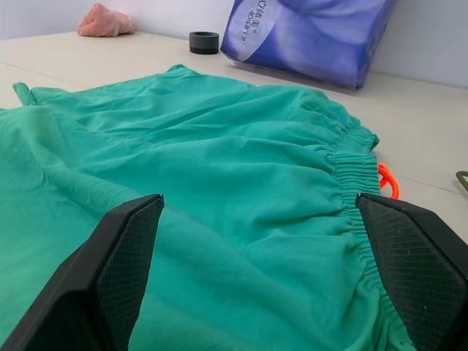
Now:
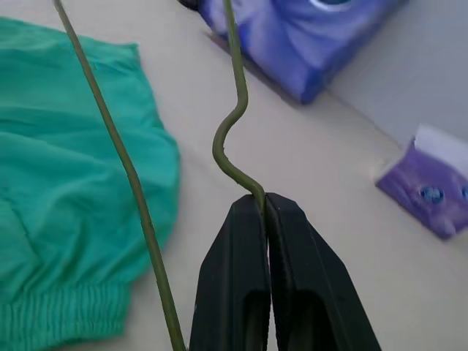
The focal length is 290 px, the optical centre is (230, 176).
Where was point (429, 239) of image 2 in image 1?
out of view
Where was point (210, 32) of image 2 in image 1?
[234, 63]
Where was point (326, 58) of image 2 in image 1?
[367, 30]
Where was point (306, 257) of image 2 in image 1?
on the gripper
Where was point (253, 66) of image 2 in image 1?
[293, 77]
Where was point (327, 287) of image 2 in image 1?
on the gripper
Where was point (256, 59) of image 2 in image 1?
[294, 64]
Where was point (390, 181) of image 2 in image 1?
out of view
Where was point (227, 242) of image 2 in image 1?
on the gripper
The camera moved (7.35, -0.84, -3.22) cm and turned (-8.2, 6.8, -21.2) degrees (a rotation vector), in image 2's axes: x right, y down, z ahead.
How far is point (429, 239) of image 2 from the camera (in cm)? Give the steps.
Match in image 1: out of view, so can't triangulate
Depth by eye ≈ 40.2 cm
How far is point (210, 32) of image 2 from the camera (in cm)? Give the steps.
Match in image 1: (234, 63)
Lens distortion: small
Corrected for the turn = (234, 63) rotated by (8.2, -6.8, 21.2) degrees = (251, 17)
Disparity in x = 251 - 210 = 41 px
Pixels from centre = 251 - 230 = 21 px
Depth = (focal length * move right - pixels from centre * move ahead) / disparity = (290 * 7.35 - 21 * (-3.22)) / 41 = (2131.5 - (-67.62)) / 41 = 2199.12 / 41 = 53.6 cm
